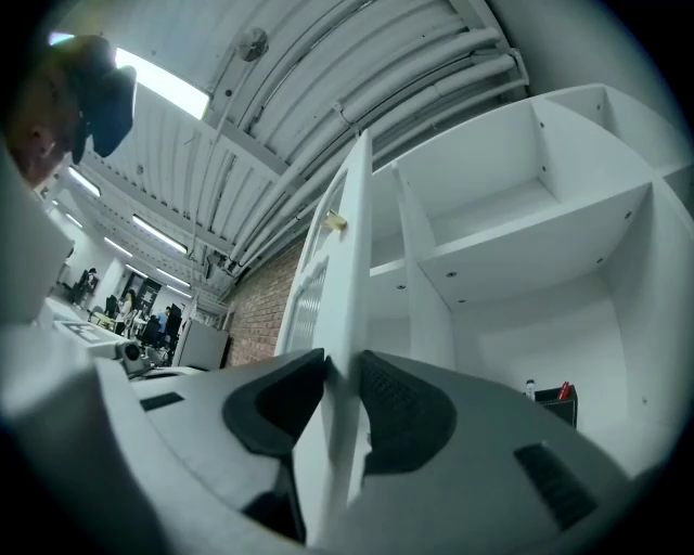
Tell me how far into the scene the cabinet door near (348, 260) sits, measured from the camera. Report lengths in inches. I'd estimate 5.1 in.
Which is the more distant of point (211, 186) and point (463, 362)? point (211, 186)
What's the z-distance of point (217, 356) from the camera, in inches? Looks like 61.5 in.
I'd like the distance from the camera to point (484, 283). Report lengths in inches. 8.8 in from the camera.
I need the actual distance from point (484, 283) to the cabinet door near (348, 260), not the on-screen one. Report lengths in inches. roughly 9.7 in
What's the front-to-back distance from point (429, 255) to point (393, 255), relative to the camera, in inches? Around 13.3 in, I think.
What depth would a depth sensor at the camera report for point (297, 246), in inches? Somewhere near 57.1 in.
What distance is there between point (393, 255) and point (217, 356), in inches? About 89.7 in.
